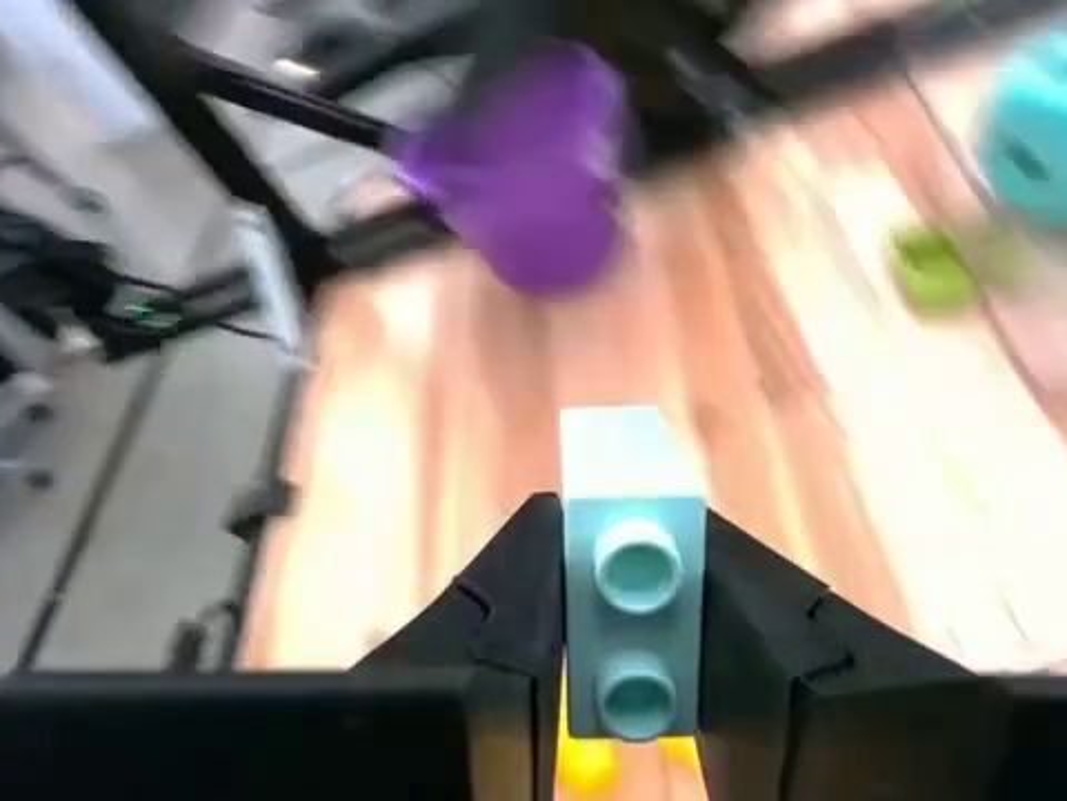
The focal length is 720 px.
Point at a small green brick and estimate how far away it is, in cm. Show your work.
Pixel: (934, 263)
Edge pixels: (917, 226), (945, 317)
Size in pixels = sqrt((945 - 917)**2 + (317 - 226)**2) = 95 px
True size ~ 6.0 cm
Depth = focal length * true size / size in pixels = 720 * 6.0 / 95 = 45.5 cm
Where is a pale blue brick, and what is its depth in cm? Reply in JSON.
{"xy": [623, 584], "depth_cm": 8.1}
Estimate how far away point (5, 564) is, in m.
2.142
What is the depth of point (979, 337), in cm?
40.7
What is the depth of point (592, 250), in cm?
54.1
